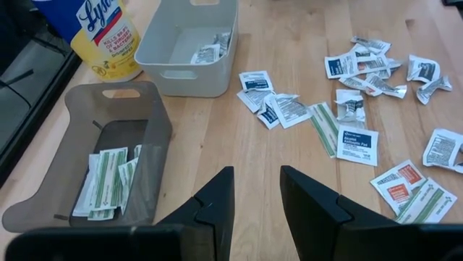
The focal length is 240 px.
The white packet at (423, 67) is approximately 4.7 cm in width.
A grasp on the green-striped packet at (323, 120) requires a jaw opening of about 3.2 cm.
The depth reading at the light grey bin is 47.9 cm.
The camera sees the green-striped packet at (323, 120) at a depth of 34.2 cm.
